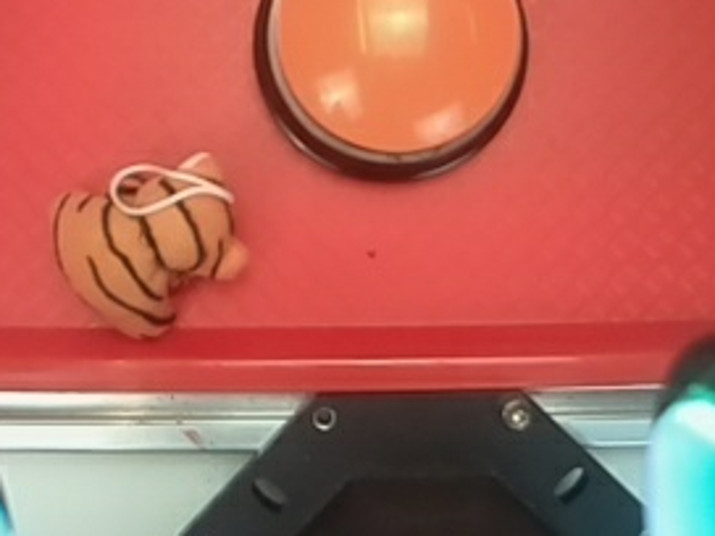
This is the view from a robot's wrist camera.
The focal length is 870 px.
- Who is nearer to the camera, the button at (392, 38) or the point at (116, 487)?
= button at (392, 38)
